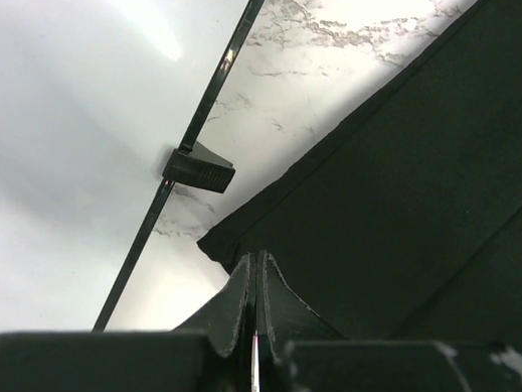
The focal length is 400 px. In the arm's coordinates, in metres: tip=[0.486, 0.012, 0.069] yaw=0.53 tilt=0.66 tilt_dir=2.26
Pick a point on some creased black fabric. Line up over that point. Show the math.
Creased black fabric: pixel (403, 200)
Where the gripper would land: (269, 229)
Gap right in the image ≈ 0.065 m
Gap up in the image ≈ 0.015 m
Image right, in the arm's axes = (cos(yaw), sin(yaw)) = (cos(0.53), sin(0.53)) = (0.863, 0.506)
Image up, in the arm's axes = (-sin(yaw), cos(yaw)) = (-0.506, 0.863)
Move = gap right · image right + gap up · image up = 0.065 · (0.863, 0.506) + 0.015 · (-0.506, 0.863) = (0.049, 0.046) m
Target = tip + move = (0.486, 0.012) + (0.049, 0.046) = (0.535, 0.058) m
Length of the move = √(0.049² + 0.046²) = 0.067 m
Lined up already (within 0.02 m)? 0.067 ≥ 0.02, so no
